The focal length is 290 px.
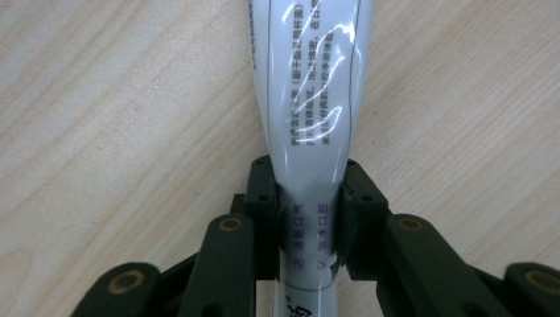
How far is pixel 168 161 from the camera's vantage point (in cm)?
10.0

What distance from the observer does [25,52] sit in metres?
0.09

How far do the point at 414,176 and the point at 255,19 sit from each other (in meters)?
0.08

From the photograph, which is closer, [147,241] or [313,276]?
[313,276]

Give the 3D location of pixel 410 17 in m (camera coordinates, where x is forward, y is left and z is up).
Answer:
(0.101, -0.046, 0.050)

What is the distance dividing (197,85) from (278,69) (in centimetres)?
3.9

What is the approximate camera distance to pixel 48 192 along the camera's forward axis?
0.320ft

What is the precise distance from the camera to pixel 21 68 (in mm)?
90

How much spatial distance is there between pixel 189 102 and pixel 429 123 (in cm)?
8.9

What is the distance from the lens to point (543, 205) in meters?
0.12

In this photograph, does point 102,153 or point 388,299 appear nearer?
point 388,299

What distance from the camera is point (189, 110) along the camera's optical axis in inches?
3.86

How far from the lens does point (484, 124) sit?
0.11m

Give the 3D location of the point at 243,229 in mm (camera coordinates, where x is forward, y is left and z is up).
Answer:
(66, 8, -16)

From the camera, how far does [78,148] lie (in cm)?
9.6

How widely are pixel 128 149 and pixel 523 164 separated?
6.06 inches

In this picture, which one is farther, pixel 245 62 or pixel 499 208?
pixel 499 208

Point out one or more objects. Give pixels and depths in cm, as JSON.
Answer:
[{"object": "tube", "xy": [311, 119], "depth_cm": 7.2}]
